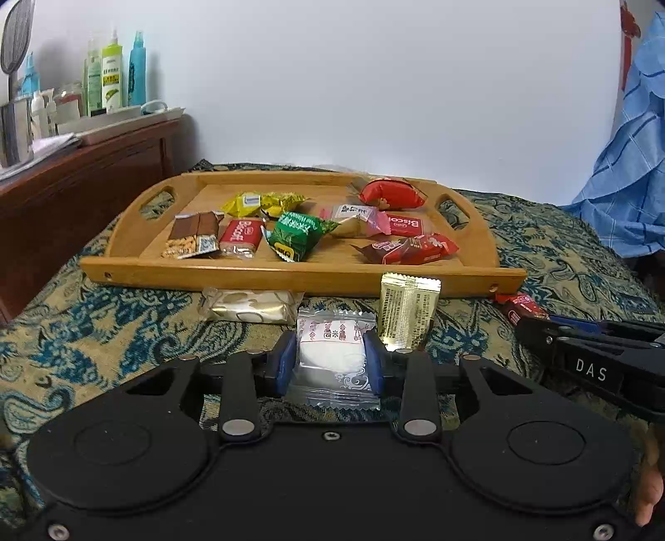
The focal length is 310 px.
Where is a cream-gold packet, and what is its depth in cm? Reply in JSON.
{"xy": [249, 306], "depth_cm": 19.1}
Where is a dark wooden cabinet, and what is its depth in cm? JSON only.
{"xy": [83, 187], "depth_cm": 31.1}
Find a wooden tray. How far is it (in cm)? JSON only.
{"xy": [291, 276], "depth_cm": 21.0}
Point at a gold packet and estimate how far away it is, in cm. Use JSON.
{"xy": [407, 311], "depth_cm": 17.5}
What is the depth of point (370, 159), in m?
0.607
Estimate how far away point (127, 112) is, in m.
0.375
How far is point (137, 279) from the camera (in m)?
0.211
